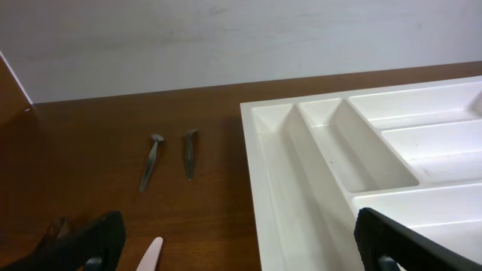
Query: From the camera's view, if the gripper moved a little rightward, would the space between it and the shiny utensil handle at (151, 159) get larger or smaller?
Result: larger
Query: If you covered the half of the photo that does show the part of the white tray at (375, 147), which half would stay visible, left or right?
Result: left
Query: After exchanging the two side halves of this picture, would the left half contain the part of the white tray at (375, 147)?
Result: yes
